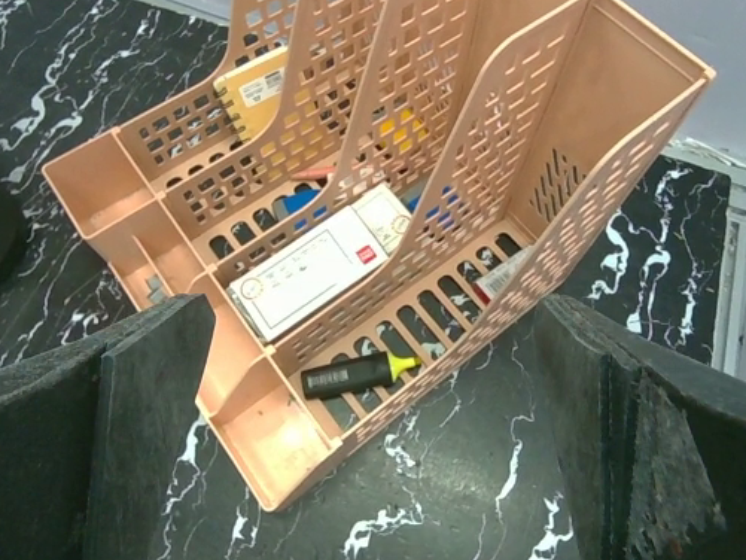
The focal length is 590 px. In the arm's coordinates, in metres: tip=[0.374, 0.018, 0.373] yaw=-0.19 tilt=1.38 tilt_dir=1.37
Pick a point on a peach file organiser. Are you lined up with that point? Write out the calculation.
Peach file organiser: pixel (459, 63)
Spot straight below the gripper: (371, 476)
Gap right in the image ≈ 0.066 m
Gap up in the image ≈ 0.280 m
Image right, in the arm's axes = (cos(yaw), sin(yaw)) = (cos(-0.19), sin(-0.19)) = (0.982, -0.189)
Image up, in the arm's axes = (-sin(yaw), cos(yaw)) = (0.189, 0.982)
Move = gap right · image right + gap up · image up = 0.066 · (0.982, -0.189) + 0.280 · (0.189, 0.982) = (0.118, 0.262) m
Target = tip + move = (0.374, 0.018) + (0.118, 0.262) = (0.492, 0.280) m
Length of the move = √(0.118² + 0.262²) = 0.287 m
Lined up (within 0.02 m)? 0.287 ≥ 0.02, so no
